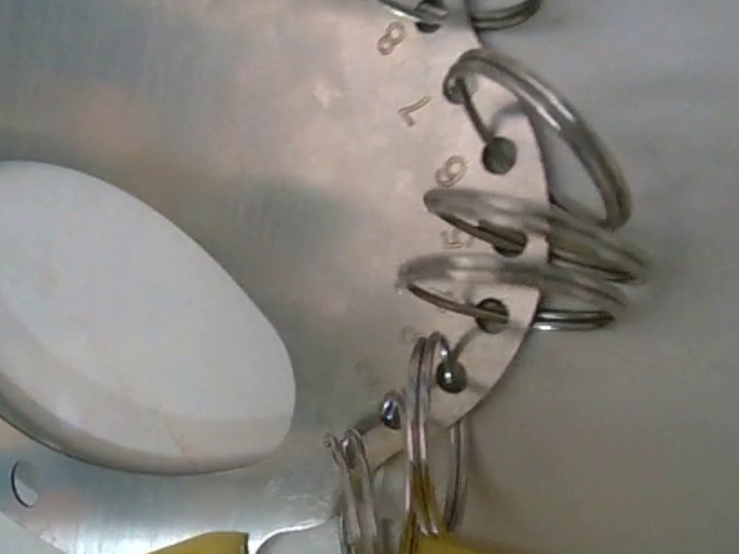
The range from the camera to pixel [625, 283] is 7.7 centimeters.
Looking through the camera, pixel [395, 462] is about 9.0 centimeters away.
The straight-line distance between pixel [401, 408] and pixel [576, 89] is 4.2 centimeters.
